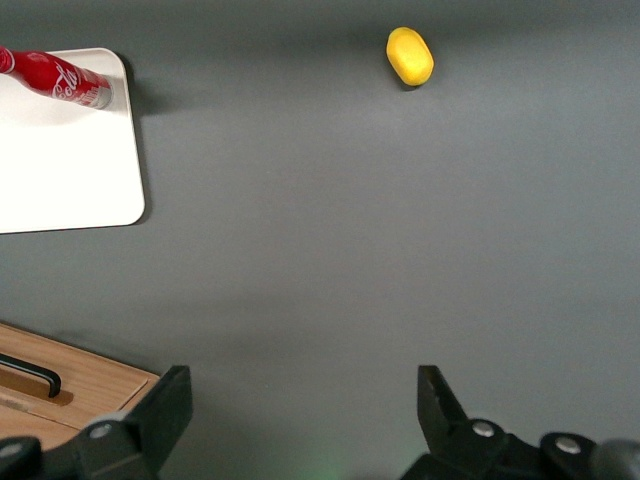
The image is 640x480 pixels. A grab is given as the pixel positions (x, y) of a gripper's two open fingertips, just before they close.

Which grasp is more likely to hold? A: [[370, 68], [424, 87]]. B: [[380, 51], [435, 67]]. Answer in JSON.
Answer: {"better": "B", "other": "slips"}

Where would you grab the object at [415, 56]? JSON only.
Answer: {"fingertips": [[386, 72], [428, 44]]}

